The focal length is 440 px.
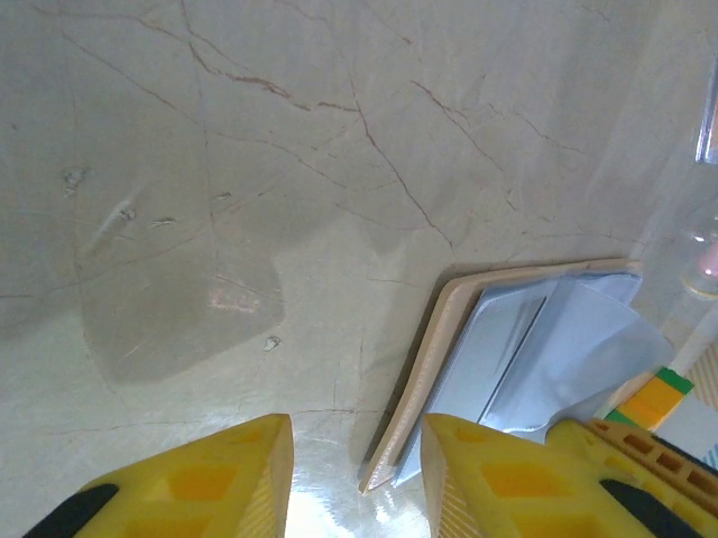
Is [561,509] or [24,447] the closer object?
[561,509]

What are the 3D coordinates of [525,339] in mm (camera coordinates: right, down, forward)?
(79, 31, 200)

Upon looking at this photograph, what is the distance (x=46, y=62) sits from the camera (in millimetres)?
61

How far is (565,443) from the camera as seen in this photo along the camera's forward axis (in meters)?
0.19

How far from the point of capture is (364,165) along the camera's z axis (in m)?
0.10

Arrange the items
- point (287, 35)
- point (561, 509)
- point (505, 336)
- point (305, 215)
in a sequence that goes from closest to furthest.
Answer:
point (561, 509) → point (287, 35) → point (305, 215) → point (505, 336)

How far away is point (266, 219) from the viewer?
95mm

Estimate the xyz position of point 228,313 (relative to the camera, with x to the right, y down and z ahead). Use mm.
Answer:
(-29, 10, 102)

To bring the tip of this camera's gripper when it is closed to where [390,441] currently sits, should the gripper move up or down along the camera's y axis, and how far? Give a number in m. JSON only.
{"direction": "down", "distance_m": 0.033}

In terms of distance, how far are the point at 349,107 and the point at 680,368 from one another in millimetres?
657

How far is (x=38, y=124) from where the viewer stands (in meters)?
0.06

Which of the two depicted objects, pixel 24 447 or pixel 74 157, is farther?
pixel 24 447

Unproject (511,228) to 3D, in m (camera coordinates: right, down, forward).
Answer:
(0.055, -0.015, 0.153)

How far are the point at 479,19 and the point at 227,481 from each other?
107mm

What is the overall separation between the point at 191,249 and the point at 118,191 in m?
0.02

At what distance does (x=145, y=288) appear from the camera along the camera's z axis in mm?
87

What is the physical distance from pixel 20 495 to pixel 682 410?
2.741ft

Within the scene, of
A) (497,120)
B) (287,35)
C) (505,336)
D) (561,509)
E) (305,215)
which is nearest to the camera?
(561,509)

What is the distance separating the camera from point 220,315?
0.330ft

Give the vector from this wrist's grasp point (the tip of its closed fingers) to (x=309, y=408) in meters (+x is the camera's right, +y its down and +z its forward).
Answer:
(-0.015, 0.008, 0.046)

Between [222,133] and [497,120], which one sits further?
[497,120]

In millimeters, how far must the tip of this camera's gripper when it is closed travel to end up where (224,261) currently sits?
47

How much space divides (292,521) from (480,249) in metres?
0.13

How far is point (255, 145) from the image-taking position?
8.4cm

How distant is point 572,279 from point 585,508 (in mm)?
153

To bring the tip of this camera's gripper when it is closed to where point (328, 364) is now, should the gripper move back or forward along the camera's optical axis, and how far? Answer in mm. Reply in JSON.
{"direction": "forward", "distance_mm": 40}

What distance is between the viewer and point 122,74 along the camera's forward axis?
67 millimetres
